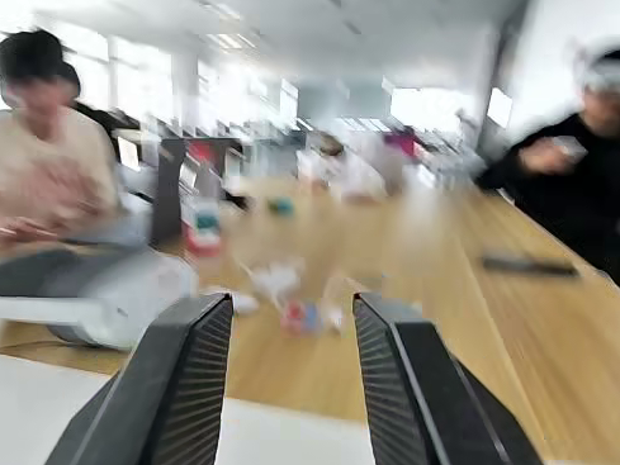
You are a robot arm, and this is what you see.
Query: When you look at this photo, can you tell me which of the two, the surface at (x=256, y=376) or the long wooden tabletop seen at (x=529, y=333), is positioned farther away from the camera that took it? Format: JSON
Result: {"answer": "long wooden tabletop seen at (x=529, y=333)"}
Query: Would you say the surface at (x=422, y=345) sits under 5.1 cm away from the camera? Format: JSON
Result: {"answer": false}
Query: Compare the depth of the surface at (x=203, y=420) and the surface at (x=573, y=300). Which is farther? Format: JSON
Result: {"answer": "surface at (x=573, y=300)"}
